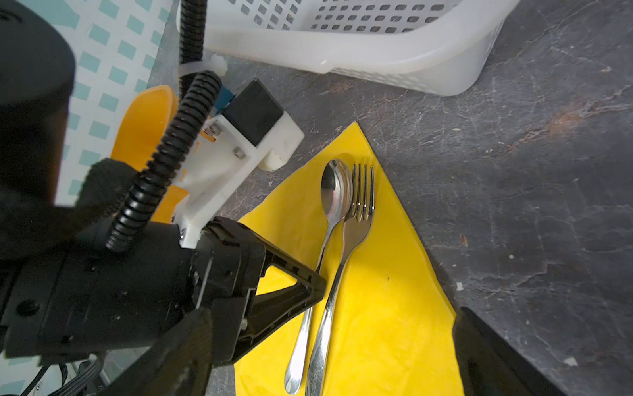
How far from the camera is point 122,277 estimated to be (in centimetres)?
12.1

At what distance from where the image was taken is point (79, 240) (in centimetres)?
11.6

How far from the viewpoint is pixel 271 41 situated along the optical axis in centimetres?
13.4

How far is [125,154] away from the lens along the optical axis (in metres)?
0.401

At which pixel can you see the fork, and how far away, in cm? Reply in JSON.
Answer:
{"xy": [355, 231], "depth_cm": 20.1}

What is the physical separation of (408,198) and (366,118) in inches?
2.90

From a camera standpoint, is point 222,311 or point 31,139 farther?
point 222,311

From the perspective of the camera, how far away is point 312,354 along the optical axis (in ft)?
0.678

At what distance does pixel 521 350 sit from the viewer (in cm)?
13.5

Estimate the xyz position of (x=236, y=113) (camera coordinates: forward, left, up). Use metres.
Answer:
(0.146, 0.043, 0.044)

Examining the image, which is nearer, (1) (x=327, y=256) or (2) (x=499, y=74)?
(2) (x=499, y=74)

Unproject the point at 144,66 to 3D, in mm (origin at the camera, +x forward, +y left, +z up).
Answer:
(635, 406, 294)

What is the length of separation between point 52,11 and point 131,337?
0.693 meters

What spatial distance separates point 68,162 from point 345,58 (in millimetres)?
687

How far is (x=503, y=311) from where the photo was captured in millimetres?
142

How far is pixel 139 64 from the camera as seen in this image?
628mm

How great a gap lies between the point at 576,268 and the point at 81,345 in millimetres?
223

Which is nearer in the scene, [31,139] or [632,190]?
[31,139]
